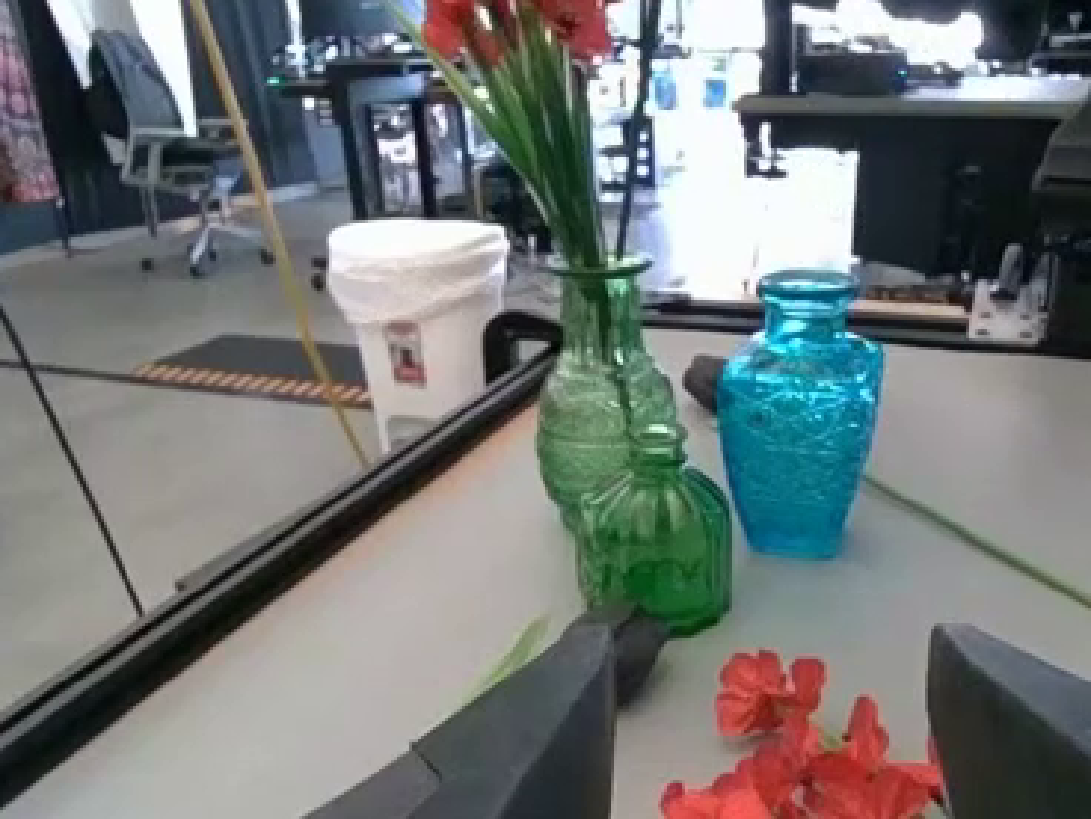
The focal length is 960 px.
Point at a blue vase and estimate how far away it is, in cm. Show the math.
Position in the image: (798, 393)
Endpoints: (774, 554), (818, 270)
Span in pixels = sqrt((818 - 774)**2 + (554 - 270)**2) = 287 px
Actual span ~ 13.5 cm
Depth = focal length * actual span / span in pixels = 960 * 13.5 / 287 = 45.2 cm
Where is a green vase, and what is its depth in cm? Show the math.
Position in the image: (653, 538)
Endpoints: (579, 529), (730, 529)
Span in pixels = 730 - 579 = 151 px
Actual span ~ 6.4 cm
Depth = focal length * actual span / span in pixels = 960 * 6.4 / 151 = 40.7 cm
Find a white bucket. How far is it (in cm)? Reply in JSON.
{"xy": [416, 271], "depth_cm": 206.3}
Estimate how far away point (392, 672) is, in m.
0.384
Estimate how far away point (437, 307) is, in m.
2.102
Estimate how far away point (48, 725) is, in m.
0.349
